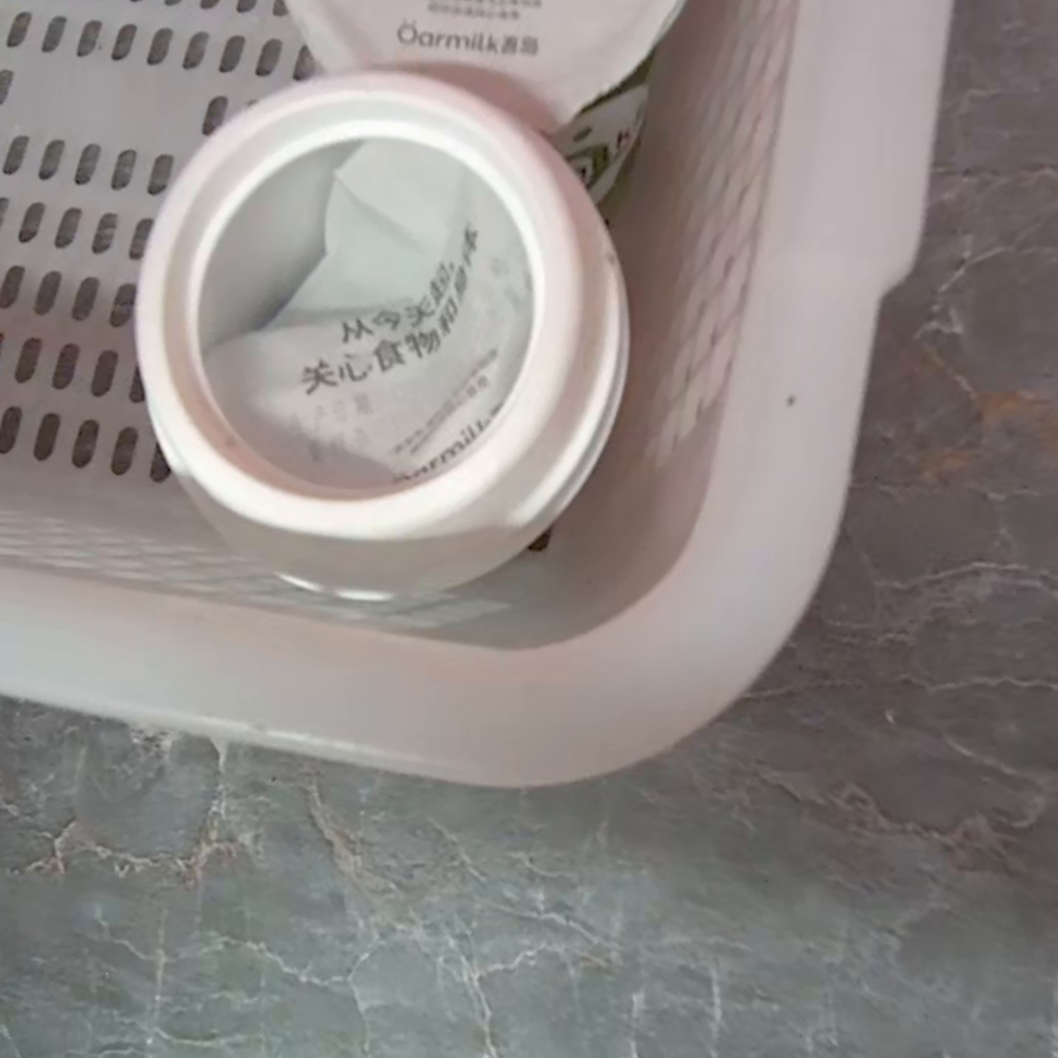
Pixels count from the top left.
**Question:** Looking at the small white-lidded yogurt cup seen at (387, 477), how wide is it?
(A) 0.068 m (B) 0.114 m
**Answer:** (A) 0.068 m

